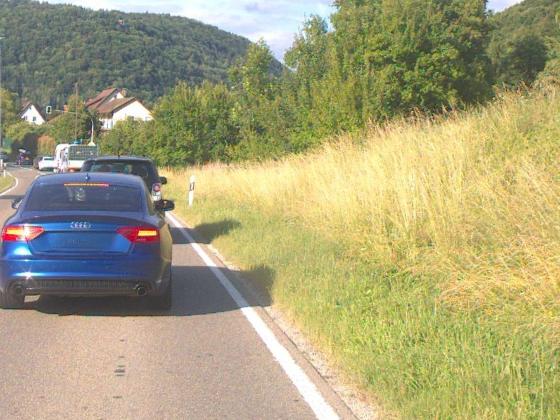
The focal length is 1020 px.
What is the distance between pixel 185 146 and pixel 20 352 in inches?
2553

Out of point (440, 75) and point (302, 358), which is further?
point (440, 75)

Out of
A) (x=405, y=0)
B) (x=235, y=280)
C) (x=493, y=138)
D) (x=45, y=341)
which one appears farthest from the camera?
(x=405, y=0)

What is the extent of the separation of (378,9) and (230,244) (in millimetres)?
26906

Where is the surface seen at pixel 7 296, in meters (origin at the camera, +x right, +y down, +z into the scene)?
(-2.73, 0.83, 10.12)

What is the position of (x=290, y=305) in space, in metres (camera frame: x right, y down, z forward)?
(0.10, 0.96, 10.99)

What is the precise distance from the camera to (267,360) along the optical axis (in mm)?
8104

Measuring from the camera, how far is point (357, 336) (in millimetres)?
8455

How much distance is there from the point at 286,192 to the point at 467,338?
54.7ft

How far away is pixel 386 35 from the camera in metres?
40.2

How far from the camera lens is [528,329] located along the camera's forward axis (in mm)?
7861

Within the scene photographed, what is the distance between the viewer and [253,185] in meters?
28.2

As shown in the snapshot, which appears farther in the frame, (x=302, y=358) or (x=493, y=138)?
(x=493, y=138)

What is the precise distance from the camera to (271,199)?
2570 centimetres

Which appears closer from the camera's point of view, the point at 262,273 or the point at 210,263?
the point at 262,273

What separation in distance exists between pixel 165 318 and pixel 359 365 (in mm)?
3061

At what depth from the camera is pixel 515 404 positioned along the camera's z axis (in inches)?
231

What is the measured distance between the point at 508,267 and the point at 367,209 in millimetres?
6078

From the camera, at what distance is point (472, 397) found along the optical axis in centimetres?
629

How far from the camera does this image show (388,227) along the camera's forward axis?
52.2 feet

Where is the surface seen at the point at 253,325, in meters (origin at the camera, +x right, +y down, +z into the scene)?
(-0.26, 1.04, 9.78)

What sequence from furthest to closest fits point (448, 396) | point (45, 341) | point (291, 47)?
point (291, 47), point (45, 341), point (448, 396)

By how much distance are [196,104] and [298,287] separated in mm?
62354
